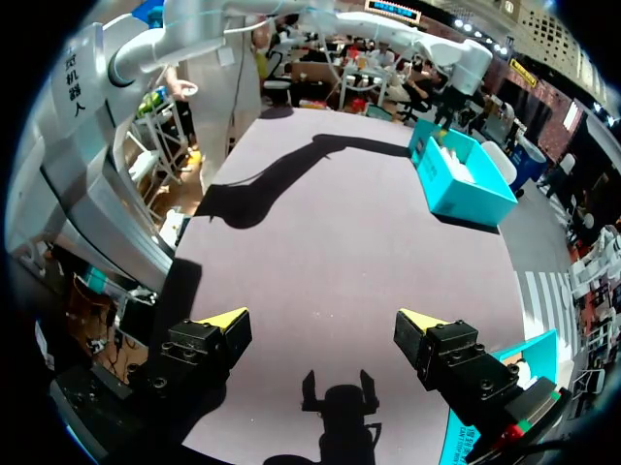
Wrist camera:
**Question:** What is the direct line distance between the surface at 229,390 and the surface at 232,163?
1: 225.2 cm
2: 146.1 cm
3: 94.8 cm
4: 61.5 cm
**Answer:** 4: 61.5 cm

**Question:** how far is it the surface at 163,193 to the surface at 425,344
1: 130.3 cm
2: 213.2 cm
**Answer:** 2: 213.2 cm

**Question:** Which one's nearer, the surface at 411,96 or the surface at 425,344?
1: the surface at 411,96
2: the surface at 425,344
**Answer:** 2: the surface at 425,344

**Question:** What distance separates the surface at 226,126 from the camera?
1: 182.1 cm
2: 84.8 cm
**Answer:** 2: 84.8 cm

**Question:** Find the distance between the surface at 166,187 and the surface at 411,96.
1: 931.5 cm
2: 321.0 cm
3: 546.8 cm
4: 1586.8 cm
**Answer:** 2: 321.0 cm

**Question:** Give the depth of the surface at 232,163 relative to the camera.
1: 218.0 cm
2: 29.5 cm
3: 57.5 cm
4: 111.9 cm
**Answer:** 3: 57.5 cm

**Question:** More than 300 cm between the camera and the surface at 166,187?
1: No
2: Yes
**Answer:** 1: No

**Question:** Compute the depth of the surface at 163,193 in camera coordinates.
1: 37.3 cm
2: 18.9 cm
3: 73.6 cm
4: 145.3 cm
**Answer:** 4: 145.3 cm

